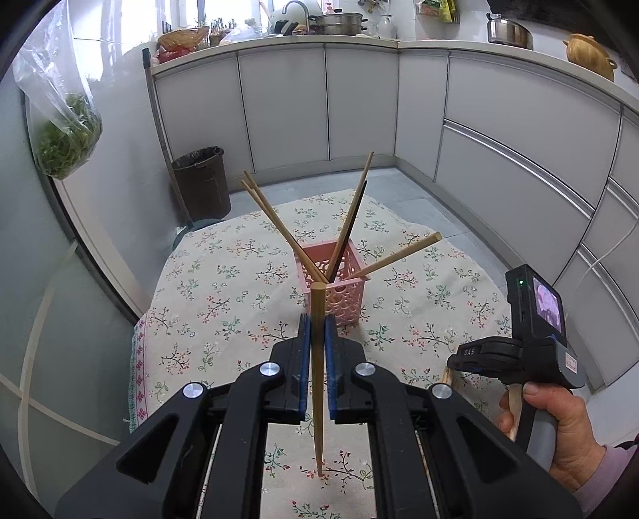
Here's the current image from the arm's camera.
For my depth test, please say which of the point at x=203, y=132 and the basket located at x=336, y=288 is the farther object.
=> the point at x=203, y=132
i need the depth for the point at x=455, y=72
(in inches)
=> 25.2 in
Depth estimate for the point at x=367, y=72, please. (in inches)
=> 37.5 in
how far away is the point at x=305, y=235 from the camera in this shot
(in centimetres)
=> 48.6 cm
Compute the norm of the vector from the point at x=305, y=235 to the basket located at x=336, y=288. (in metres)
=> 0.231 m
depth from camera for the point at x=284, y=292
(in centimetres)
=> 38.7 cm
